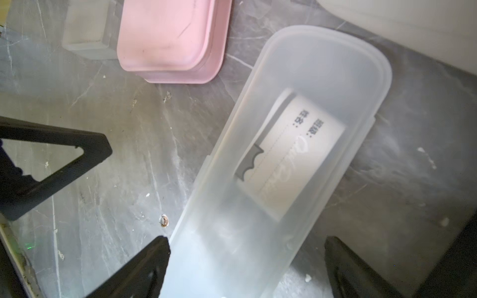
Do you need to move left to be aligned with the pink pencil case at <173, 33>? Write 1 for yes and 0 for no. 1
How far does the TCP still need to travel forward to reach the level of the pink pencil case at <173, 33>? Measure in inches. 3.5 inches.
